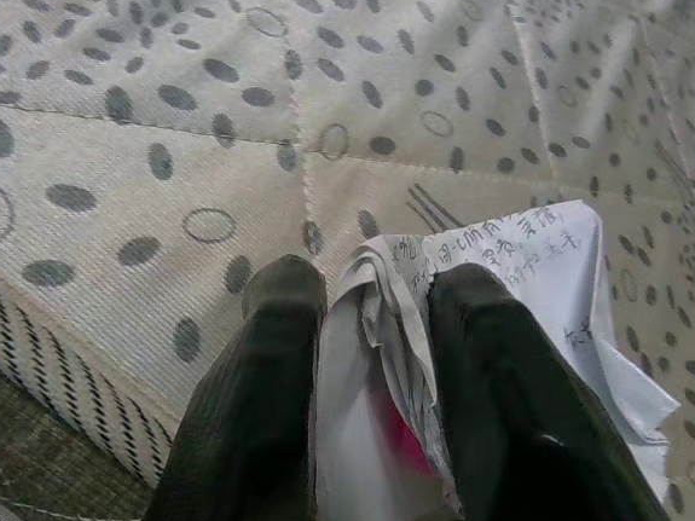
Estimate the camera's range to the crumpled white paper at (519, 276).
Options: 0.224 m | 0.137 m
0.137 m
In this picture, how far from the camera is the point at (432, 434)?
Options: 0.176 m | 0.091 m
0.091 m
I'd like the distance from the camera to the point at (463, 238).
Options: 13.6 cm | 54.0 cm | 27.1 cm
13.6 cm
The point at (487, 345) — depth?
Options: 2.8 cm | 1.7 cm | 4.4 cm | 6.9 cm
6.9 cm
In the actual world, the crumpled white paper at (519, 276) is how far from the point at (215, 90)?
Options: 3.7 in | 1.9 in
3.7 in
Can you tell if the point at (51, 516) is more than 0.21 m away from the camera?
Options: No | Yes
No
